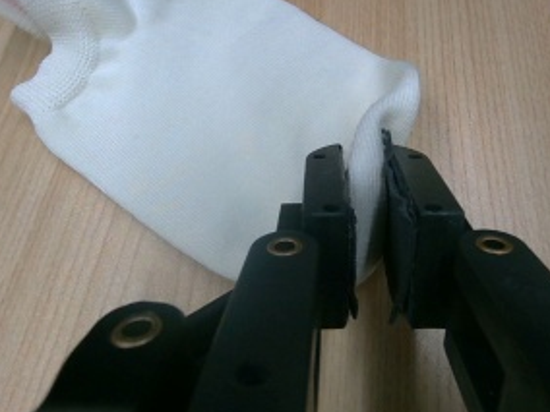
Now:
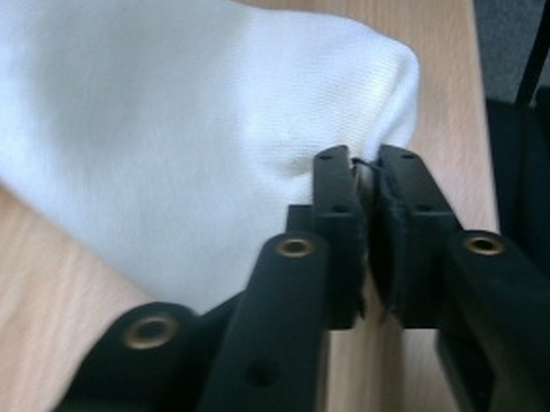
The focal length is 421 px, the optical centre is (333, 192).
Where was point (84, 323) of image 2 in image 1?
hidden
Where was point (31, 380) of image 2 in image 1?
hidden
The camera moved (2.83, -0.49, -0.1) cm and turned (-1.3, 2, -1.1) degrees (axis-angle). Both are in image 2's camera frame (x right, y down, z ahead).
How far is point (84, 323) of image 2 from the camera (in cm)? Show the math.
Match in image 1: hidden, so can't triangulate
Estimated depth ≈ 10.3 cm
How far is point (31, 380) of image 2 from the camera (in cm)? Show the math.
Match in image 1: hidden, so can't triangulate
Estimated depth ≈ 9.8 cm
